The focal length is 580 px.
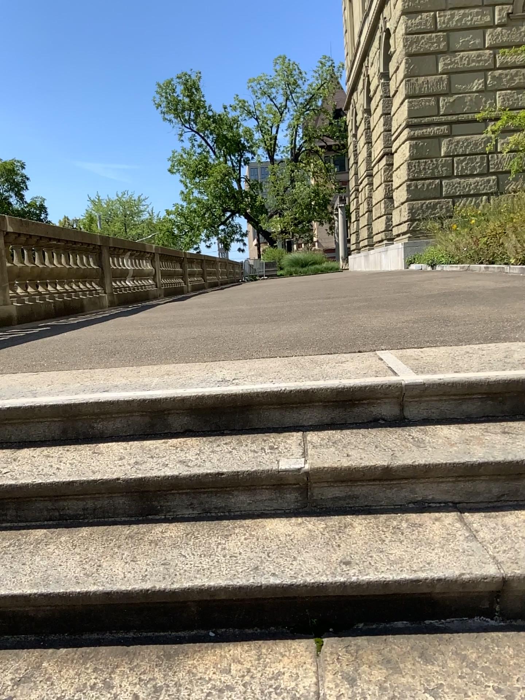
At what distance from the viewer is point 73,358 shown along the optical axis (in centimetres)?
272

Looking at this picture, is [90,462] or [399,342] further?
[399,342]

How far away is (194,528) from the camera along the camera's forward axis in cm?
155

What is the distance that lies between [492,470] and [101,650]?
3.54 feet

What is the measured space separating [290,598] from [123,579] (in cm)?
38

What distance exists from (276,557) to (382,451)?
46 centimetres

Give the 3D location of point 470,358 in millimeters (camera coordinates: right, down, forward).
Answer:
(774, 59, 2158)

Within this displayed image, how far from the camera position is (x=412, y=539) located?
142 cm

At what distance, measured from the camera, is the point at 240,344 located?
8.87ft

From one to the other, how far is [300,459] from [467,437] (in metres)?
0.49

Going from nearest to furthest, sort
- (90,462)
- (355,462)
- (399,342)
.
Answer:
(355,462)
(90,462)
(399,342)

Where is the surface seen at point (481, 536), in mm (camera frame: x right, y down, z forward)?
(540, 476, 1431)

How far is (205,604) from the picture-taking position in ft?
4.45

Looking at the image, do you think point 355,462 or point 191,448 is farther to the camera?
point 191,448

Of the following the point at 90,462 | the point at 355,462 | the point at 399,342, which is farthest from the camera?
the point at 399,342

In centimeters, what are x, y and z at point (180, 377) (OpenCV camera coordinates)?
(-28, 12, 204)

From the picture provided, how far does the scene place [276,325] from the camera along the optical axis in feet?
10.5

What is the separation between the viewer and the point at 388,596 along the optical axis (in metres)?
1.29

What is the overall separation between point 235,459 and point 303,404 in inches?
13.5

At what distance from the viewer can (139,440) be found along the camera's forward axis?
1841 millimetres

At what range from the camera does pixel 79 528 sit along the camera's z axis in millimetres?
1621

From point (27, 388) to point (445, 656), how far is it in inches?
60.0
